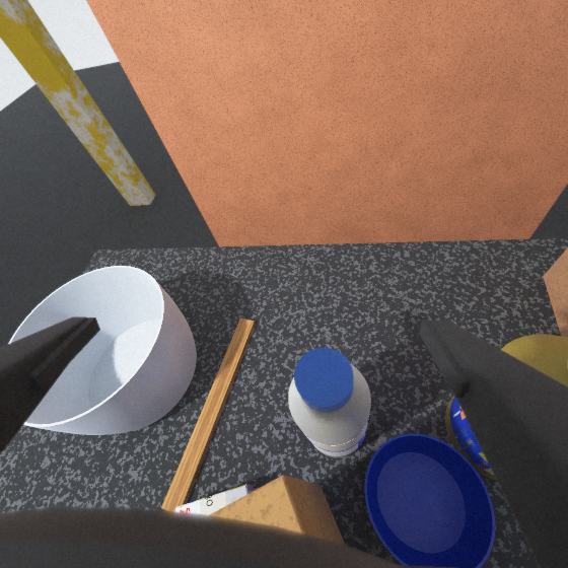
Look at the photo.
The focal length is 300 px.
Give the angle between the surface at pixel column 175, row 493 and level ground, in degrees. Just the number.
0

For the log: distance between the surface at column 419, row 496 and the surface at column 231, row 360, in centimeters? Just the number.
19

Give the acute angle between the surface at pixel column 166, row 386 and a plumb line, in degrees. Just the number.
6

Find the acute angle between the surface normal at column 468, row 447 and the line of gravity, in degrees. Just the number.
90

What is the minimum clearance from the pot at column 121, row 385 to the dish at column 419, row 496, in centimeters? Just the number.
17

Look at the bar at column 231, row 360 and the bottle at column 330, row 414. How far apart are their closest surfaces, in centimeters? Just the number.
8

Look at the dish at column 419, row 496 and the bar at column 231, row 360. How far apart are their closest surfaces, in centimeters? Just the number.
13

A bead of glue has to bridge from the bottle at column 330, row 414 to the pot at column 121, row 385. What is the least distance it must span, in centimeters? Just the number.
11

